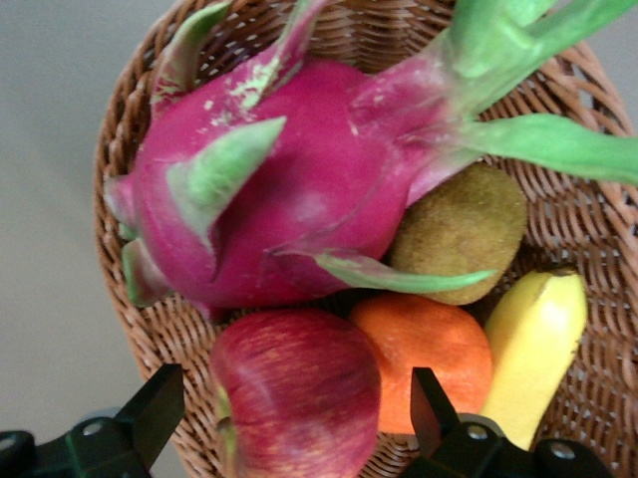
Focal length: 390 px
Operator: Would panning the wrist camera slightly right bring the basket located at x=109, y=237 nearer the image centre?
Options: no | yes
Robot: no
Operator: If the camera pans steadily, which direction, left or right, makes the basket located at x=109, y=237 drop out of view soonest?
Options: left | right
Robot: right
